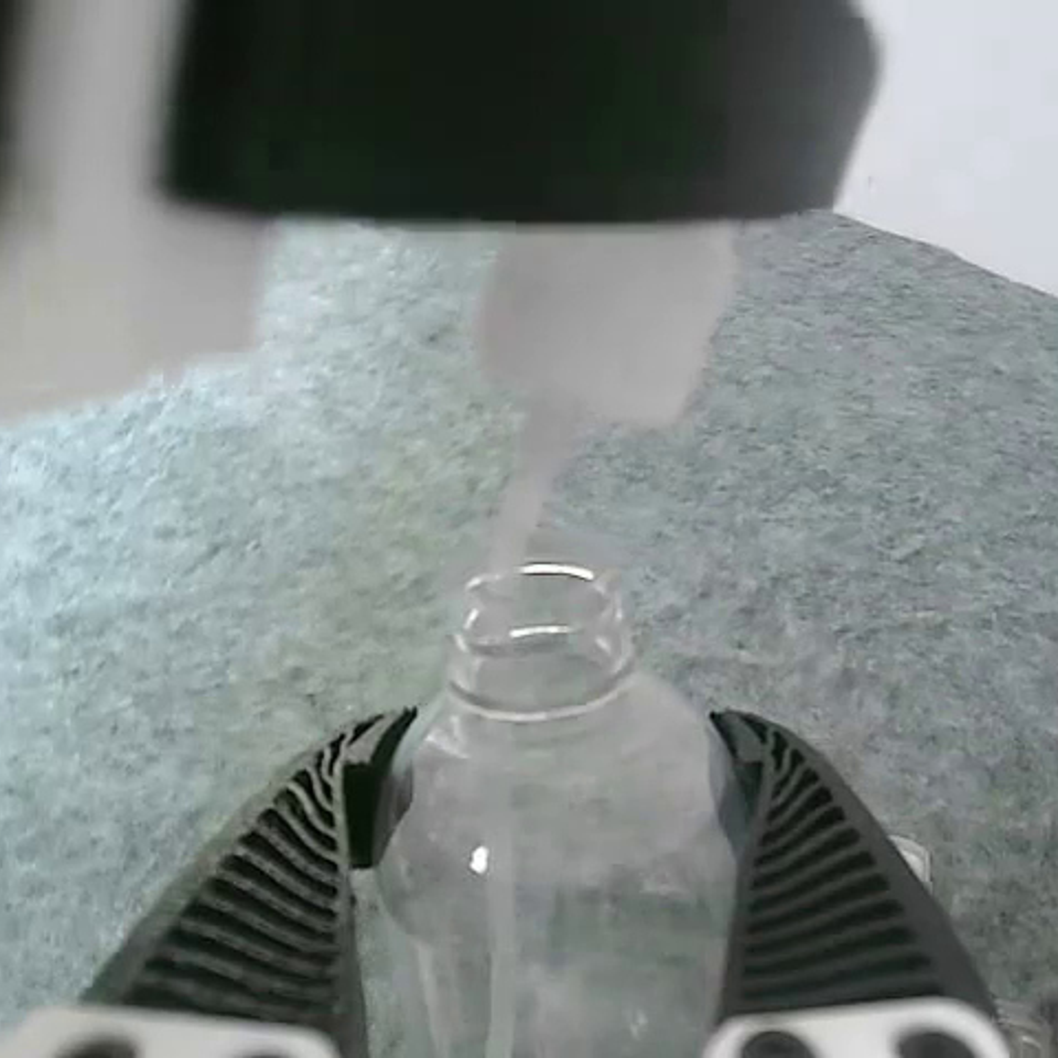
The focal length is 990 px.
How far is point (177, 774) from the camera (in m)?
0.274
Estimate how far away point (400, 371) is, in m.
0.410
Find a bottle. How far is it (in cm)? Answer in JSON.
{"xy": [545, 726], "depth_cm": 12.1}
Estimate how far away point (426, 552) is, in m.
0.332
